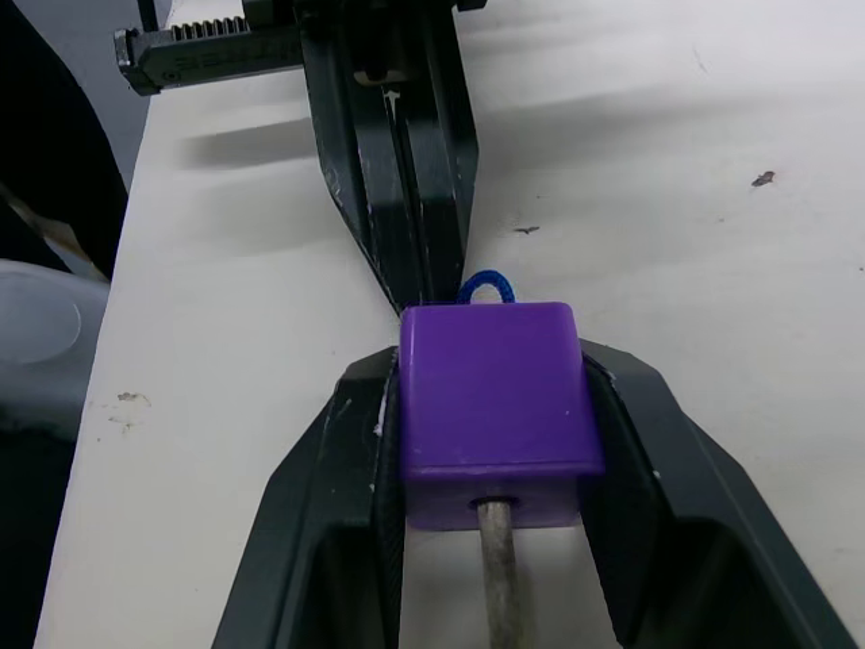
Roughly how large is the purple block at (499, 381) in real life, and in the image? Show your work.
Physical span ≈ 3.0 cm
Endpoints: (497, 305), (503, 497)
Span in pixels = √((503 - 497)² + (497 - 305)²) = 192 px
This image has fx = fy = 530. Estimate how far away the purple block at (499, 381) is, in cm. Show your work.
Depth = focal length × physical span / span in pixels = 530 × 3.0 / 192 = 8.3 cm
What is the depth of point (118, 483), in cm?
10.3
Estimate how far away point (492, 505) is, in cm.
7.8
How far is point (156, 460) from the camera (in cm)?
10.6
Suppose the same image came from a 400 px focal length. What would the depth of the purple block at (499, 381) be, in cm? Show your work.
Depth = focal length × physical span / span in pixels = 400 × 3.0 / 192 = 6.2 cm
